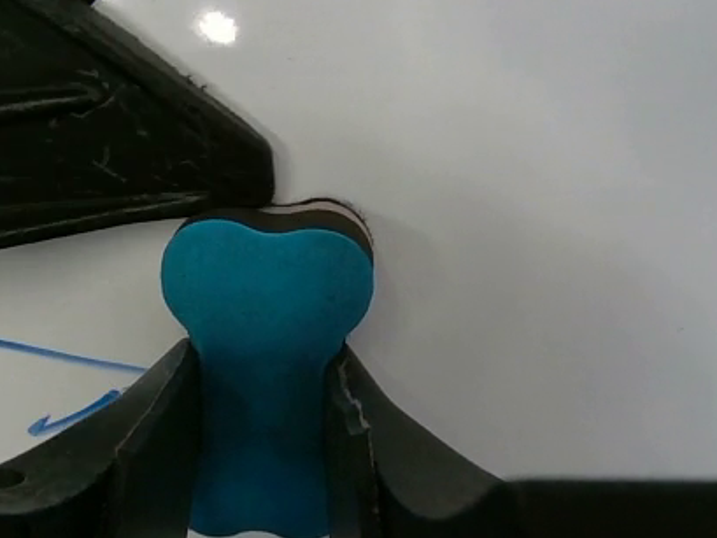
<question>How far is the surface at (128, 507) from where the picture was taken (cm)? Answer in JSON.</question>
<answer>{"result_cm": 7.3}</answer>
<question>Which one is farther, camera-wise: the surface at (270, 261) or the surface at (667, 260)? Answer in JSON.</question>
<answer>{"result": "surface at (667, 260)"}</answer>
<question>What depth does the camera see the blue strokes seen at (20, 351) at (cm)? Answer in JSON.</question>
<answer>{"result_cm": 14.9}</answer>
